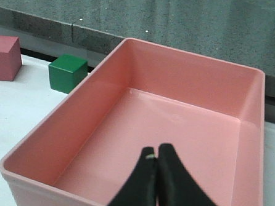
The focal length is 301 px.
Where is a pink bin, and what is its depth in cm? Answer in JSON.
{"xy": [241, 77], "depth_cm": 49.1}
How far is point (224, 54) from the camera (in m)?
0.53
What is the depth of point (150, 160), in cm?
9.9
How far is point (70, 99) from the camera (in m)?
0.37
